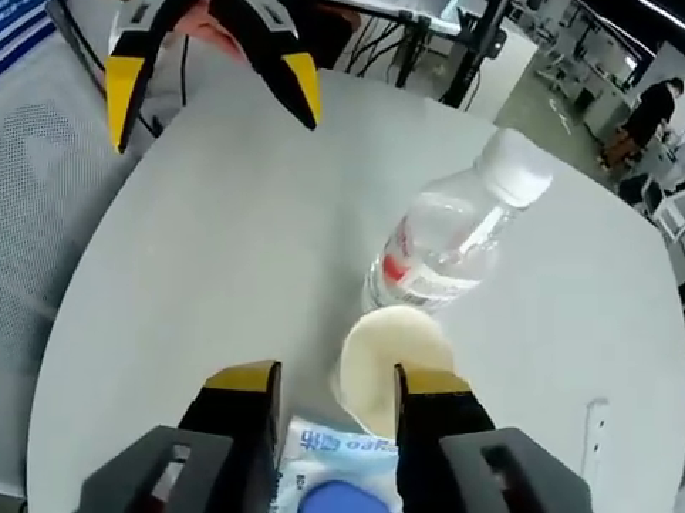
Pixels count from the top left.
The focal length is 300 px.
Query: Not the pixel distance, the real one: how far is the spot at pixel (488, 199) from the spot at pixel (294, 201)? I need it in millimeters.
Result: 200 millimeters
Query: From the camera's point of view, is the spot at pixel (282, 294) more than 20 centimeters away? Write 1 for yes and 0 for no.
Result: 1
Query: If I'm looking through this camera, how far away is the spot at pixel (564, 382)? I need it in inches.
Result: 9.7 inches
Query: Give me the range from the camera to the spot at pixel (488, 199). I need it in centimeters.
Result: 11.5 centimeters
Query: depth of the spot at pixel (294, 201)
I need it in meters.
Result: 0.280 meters
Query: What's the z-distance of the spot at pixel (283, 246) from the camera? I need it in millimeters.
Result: 256 millimeters
